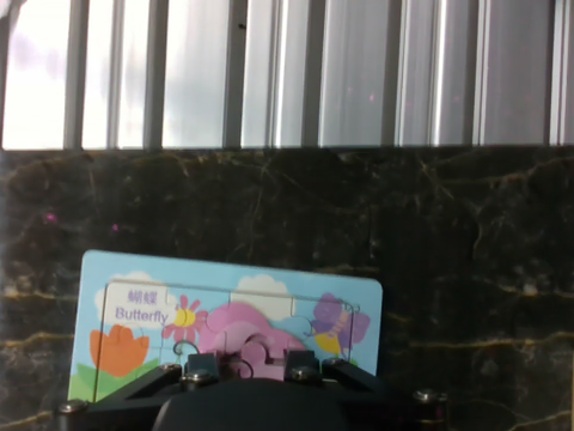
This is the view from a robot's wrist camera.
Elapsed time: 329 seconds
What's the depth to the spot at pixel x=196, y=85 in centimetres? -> About 27.1 centimetres
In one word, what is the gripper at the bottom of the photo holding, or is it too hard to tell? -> Unclear
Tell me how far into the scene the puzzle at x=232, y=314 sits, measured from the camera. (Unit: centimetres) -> About 26.4 centimetres
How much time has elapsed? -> 329 seconds have elapsed.
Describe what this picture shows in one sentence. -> A dark gripper is over a colourful butterfly jigsaw puzzle on a dark marbled surface, with a pale ridged panel behind it.
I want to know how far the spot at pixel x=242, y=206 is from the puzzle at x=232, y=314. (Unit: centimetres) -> About 5.3 centimetres
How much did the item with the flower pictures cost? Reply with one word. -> Unknown
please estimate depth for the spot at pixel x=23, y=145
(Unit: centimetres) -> About 26.6 centimetres
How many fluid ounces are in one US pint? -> 16 fluid ounces
